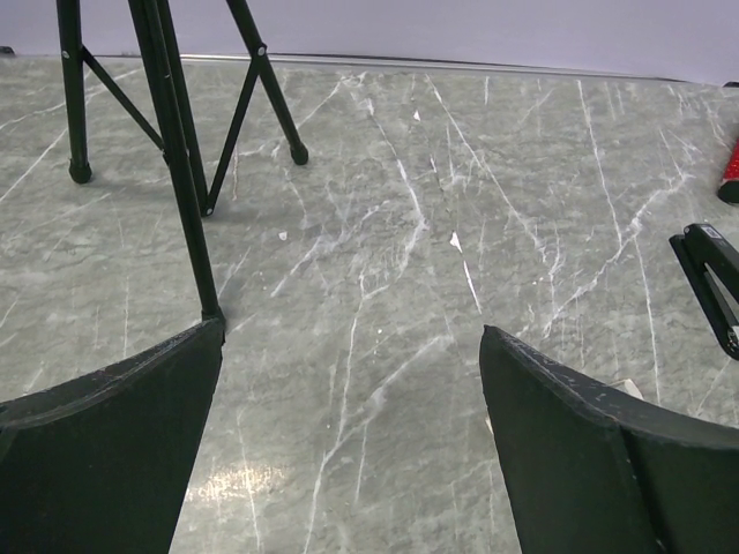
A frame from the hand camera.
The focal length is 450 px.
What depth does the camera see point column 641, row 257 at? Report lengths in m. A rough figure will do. Close to 0.50 m.
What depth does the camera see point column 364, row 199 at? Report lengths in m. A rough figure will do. Close to 0.49 m.
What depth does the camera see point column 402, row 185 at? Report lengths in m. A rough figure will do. Close to 0.50 m.
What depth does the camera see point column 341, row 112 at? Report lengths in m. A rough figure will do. Close to 0.55 m.
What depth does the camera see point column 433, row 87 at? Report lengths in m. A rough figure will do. Close to 0.61 m.
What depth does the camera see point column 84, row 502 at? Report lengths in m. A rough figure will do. Close to 0.08 m.
